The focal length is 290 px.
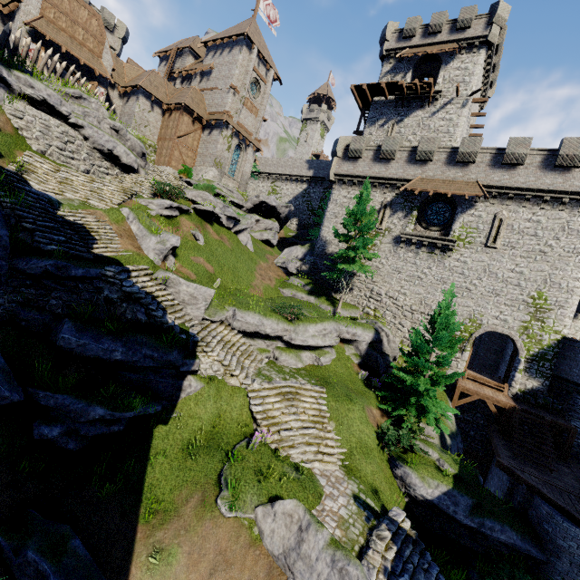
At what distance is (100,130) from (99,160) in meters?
1.98

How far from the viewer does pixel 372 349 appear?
64.8 ft

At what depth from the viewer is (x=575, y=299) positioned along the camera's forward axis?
1906cm

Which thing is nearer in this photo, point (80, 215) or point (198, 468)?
point (198, 468)

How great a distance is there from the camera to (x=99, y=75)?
1025 inches

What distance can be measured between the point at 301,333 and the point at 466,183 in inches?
680

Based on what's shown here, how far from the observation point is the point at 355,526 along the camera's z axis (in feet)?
31.6

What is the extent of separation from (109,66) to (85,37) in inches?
89.7

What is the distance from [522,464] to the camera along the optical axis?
14.8 metres

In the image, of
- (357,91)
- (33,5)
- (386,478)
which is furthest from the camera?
(357,91)

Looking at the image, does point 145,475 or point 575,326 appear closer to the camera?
point 145,475

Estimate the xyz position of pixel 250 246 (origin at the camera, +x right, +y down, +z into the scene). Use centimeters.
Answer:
(-373, -408, 2747)

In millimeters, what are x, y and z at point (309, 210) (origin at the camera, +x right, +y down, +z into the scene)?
(2969, -12083, 44188)

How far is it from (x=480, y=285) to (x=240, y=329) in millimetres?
17947

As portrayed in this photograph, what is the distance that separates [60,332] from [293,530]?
32.2ft

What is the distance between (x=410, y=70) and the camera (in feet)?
100

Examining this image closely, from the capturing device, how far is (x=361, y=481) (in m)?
11.9

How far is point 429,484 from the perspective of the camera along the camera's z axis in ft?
41.0

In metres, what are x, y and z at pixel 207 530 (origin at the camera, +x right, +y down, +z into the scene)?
(-2.41, 6.99, 8.43)

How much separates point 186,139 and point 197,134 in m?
1.64

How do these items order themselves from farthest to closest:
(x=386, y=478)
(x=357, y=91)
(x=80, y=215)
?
(x=357, y=91) > (x=80, y=215) > (x=386, y=478)

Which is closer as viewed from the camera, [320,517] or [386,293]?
[320,517]

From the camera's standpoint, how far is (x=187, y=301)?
49.4 feet
